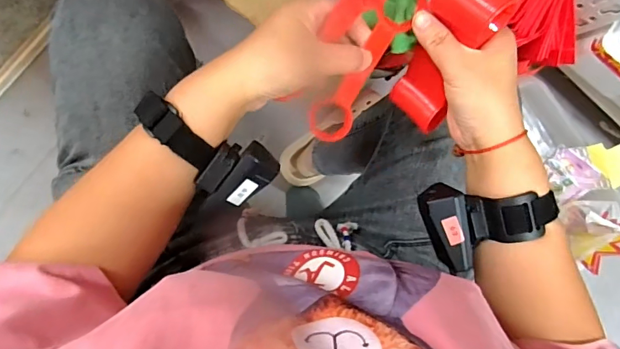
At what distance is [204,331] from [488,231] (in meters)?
0.24

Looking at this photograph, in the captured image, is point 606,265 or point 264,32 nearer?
point 264,32

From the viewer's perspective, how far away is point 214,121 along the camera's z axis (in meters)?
0.32

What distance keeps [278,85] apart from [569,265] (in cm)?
26.6

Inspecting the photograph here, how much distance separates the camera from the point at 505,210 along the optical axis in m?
0.32

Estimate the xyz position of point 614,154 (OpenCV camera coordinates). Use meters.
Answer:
(0.572, -0.037, 0.780)

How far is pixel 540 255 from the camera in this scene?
327 millimetres

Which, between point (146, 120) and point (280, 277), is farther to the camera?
point (146, 120)

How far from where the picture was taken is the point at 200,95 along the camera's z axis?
310 mm

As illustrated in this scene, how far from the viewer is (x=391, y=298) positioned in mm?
254

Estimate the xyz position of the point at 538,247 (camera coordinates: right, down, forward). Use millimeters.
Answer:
(178, 57, 328)

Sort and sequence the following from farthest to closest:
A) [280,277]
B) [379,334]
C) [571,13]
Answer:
[571,13] > [280,277] > [379,334]

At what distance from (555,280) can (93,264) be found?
33.4 centimetres

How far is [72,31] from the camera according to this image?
1.318 ft

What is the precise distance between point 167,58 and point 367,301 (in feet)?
1.04

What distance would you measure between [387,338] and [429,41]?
21.8cm

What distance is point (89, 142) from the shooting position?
414 millimetres

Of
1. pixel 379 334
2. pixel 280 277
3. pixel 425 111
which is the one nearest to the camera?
pixel 379 334

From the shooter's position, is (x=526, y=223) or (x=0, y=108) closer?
(x=526, y=223)

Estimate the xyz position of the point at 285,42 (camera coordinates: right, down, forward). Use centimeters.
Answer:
(-1.8, -9.9, 32.1)

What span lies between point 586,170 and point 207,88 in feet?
2.63

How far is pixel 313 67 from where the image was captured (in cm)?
32.5

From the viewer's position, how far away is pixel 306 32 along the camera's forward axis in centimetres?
32.4
